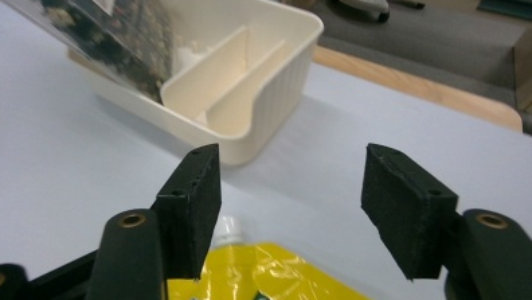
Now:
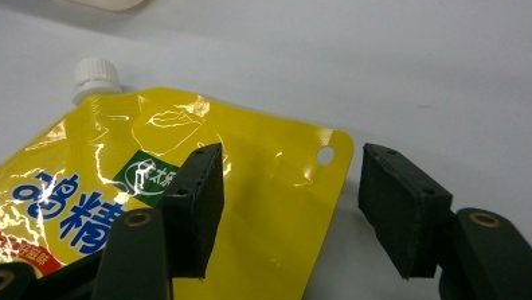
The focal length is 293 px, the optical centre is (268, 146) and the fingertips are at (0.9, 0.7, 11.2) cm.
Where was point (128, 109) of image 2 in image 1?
[251, 258]
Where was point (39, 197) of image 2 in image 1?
out of view
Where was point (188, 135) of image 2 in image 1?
[292, 286]
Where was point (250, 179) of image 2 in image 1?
out of view
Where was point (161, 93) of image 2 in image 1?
[272, 248]
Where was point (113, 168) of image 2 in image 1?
out of view
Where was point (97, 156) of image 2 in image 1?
[234, 294]
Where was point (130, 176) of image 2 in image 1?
out of view
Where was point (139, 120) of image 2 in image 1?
[258, 268]
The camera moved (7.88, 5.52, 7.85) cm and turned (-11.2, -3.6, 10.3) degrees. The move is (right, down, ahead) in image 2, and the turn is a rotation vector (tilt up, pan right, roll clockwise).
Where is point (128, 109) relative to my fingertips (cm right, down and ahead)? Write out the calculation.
Same point in image 1: (251, 258)
Lens distortion: small
With the camera's turn undone = (251, 258) rotated by (11.2, 3.6, -10.3) degrees = (284, 196)
Disparity in x = 284 - 128 = 156 px
Pixels from centre = 284 - 268 = 16 px
Depth = (focal length × move right - pixels from centre × move ahead) / disparity = (293 × 7.88 - 16 × 7.85) / 156 = (2308.84 - 125.6) / 156 = 2183.24 / 156 = 14.0 cm
Right of the camera = (x - centre x) × depth / focal length = (128 - 268) × 14.0 / 293 = -6.7 cm
Down from the camera = (y - centre y) × depth / focal length = (109 - 146) × 14.0 / 293 = -1.8 cm
From the fingertips = (right, down, depth) - fingertips = (-6.7, -1.8, 14.0) - (0.9, 0.7, 11.2) = (-7.6, -2.5, 2.8) cm
Would the fingertips close on that exact spot? no
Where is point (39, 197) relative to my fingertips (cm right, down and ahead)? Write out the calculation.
Same point in image 1: out of view, so can't triangulate
Depth ≈ 12.1 cm
Right of the camera = (x - centre x) × depth / focal length = (39 - 268) × 12.1 / 293 = -9.5 cm
Down from the camera = (y - centre y) × depth / focal length = (197 - 146) × 12.1 / 293 = 2.1 cm
From the fingertips = (right, down, depth) - fingertips = (-9.5, 2.1, 12.1) - (0.9, 0.7, 11.2) = (-10.4, 1.4, 0.9) cm
Would the fingertips close on that exact spot? no
